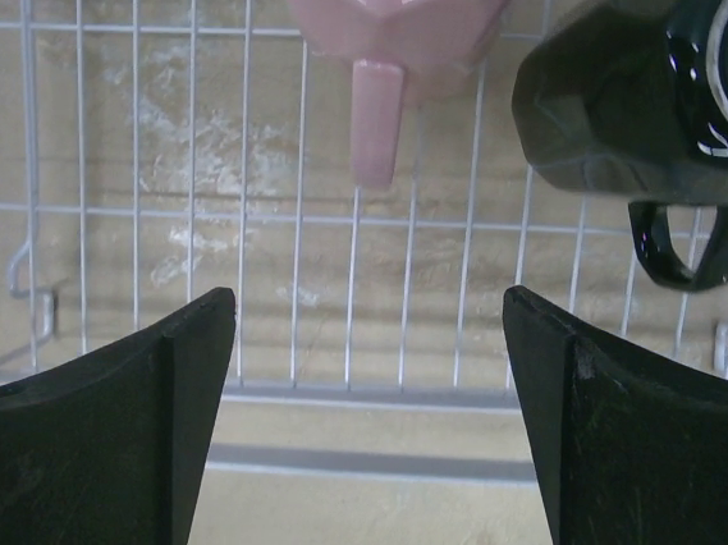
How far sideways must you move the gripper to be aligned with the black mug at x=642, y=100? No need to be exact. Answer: Right: 0.07 m.
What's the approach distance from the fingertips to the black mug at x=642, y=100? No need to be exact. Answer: 0.03 m.
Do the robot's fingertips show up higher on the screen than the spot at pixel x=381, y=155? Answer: No.
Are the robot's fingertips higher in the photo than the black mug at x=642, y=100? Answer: No.
